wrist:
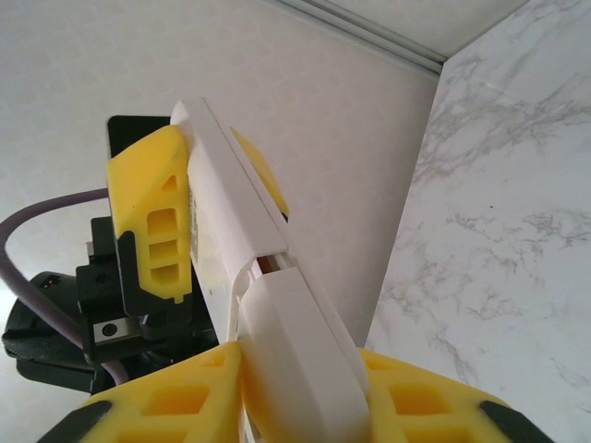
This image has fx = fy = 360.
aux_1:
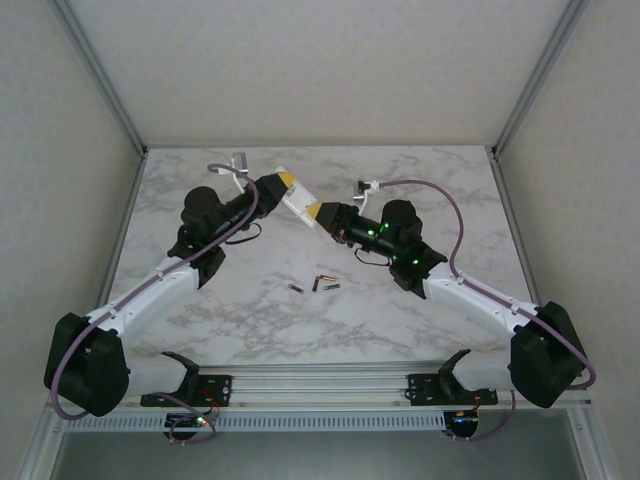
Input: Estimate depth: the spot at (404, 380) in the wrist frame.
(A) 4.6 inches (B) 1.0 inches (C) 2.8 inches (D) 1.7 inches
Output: (C)
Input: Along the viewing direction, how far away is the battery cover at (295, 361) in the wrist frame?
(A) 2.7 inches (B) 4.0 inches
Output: (A)
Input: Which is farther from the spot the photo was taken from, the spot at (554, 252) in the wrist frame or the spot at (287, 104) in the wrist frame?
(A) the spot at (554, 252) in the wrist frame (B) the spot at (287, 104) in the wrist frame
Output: (B)
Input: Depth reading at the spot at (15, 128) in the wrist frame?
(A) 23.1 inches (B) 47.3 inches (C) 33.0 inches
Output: (A)
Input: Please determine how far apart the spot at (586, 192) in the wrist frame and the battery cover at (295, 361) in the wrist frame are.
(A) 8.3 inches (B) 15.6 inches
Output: (B)
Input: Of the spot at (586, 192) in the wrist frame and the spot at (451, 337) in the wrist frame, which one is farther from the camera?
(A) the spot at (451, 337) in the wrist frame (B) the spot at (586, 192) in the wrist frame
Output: (A)
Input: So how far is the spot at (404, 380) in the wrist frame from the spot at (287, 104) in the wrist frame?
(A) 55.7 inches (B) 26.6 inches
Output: (B)
